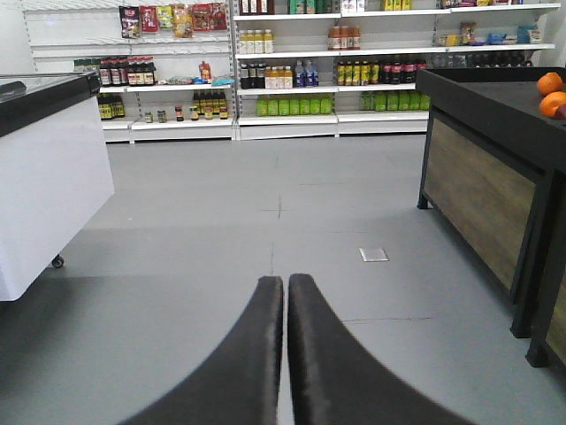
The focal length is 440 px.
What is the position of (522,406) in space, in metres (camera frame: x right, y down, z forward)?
(0.654, 0.564, 1.192)

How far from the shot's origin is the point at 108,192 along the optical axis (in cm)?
184.6

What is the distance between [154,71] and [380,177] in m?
2.235

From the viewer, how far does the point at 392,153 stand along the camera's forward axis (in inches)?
132.79

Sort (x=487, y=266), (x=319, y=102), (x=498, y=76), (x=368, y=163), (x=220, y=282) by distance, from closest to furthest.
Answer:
(x=487, y=266) < (x=220, y=282) < (x=498, y=76) < (x=368, y=163) < (x=319, y=102)

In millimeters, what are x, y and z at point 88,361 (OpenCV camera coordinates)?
(-616, 522, 1414)

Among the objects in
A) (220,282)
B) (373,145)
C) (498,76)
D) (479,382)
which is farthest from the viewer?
(373,145)

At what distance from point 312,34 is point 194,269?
8.979ft

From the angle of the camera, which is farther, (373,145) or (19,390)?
(373,145)

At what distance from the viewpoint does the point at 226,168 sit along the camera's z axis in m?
3.176

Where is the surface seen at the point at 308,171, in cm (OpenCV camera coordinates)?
(18.8, -19.3, 305.6)

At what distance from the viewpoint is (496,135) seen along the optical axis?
1.413 m

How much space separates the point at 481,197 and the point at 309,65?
246.0 cm

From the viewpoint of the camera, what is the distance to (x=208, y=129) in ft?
12.597

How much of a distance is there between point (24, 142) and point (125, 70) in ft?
9.207

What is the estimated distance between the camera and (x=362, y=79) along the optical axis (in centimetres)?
378.7

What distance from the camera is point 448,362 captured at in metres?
1.354

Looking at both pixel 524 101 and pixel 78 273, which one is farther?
pixel 78 273

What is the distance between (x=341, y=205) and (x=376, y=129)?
157.6 cm

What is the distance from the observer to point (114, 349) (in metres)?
1.461

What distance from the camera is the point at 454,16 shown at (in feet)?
12.530

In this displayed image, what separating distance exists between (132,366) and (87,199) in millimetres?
635
